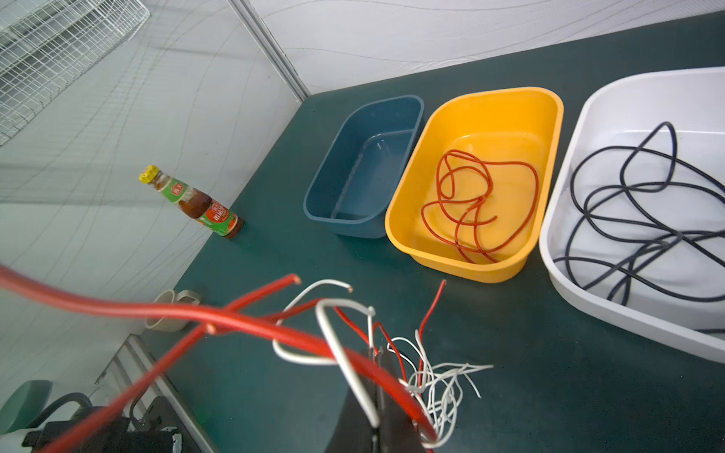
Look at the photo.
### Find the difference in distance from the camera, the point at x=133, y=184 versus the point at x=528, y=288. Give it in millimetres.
248

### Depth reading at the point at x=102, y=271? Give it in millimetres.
500

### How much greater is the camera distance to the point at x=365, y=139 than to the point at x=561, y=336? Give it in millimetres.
287

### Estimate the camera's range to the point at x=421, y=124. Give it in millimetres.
407

